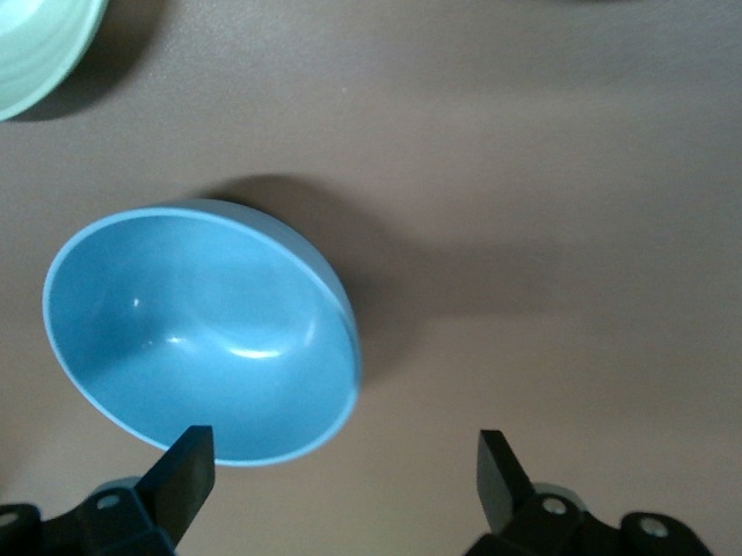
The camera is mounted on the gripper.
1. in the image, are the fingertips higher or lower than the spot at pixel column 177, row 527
higher
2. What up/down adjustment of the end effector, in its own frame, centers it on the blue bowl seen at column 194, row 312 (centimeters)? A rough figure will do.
4 up
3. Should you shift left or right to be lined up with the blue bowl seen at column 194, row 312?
left
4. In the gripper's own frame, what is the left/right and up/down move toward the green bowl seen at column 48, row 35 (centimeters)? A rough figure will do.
12 to the left, then 16 up
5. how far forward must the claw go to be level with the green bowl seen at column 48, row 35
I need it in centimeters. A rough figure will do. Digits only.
2
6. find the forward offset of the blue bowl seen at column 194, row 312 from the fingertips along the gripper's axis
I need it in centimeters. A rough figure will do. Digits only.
8
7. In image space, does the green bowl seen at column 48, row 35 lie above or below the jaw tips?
above
